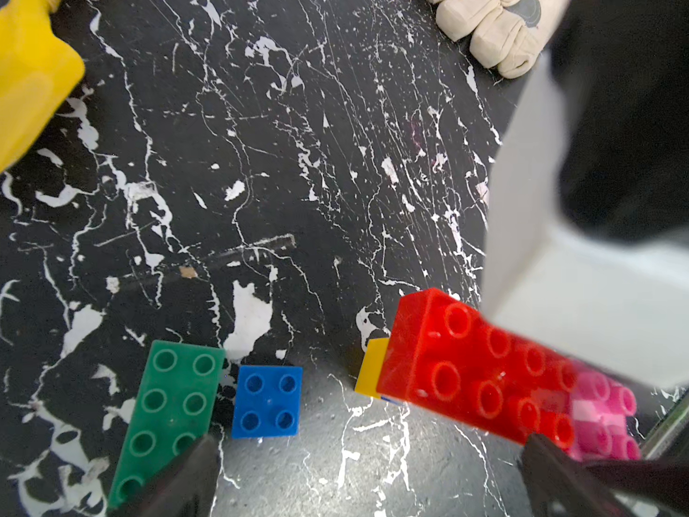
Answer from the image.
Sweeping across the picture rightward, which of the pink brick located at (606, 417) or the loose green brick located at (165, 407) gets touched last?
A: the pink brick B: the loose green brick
A: the pink brick
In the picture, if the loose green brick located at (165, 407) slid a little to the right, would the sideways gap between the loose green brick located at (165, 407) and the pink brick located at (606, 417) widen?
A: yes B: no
B: no
